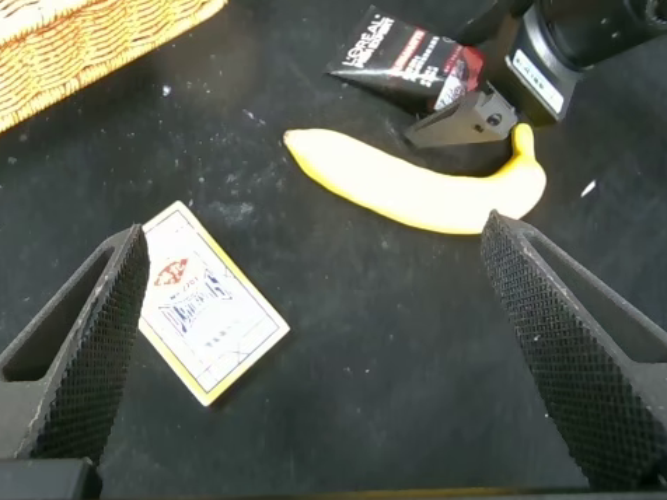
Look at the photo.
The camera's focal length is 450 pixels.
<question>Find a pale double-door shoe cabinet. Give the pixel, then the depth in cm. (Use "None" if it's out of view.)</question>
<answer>None</answer>
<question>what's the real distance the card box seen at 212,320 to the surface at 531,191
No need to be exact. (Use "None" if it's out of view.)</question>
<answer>22 cm</answer>
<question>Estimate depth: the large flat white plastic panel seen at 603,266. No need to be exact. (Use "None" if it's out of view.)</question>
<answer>None</answer>
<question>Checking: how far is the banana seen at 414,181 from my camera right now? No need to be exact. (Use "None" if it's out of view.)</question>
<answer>29 cm</answer>
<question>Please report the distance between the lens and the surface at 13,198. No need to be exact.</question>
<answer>23 cm</answer>
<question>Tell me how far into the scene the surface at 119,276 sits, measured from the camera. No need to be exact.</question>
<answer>9 cm</answer>
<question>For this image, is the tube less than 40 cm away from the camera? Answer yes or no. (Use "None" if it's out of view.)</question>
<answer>yes</answer>
